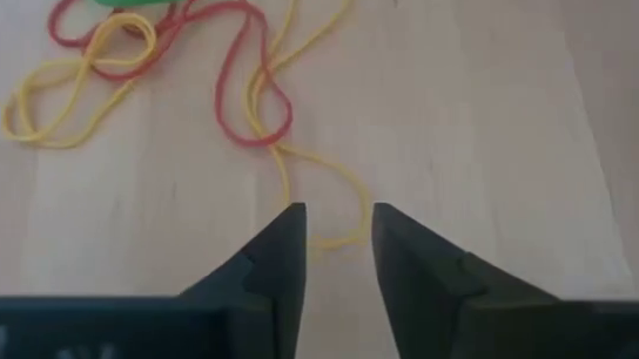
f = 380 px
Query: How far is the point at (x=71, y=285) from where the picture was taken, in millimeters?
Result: 142 millimeters
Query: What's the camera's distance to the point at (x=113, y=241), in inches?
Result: 5.8 inches
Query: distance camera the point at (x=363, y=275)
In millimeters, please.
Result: 146 millimeters
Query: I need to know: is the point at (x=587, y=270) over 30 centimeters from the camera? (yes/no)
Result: No
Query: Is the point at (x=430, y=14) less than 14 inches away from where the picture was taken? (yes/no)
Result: Yes
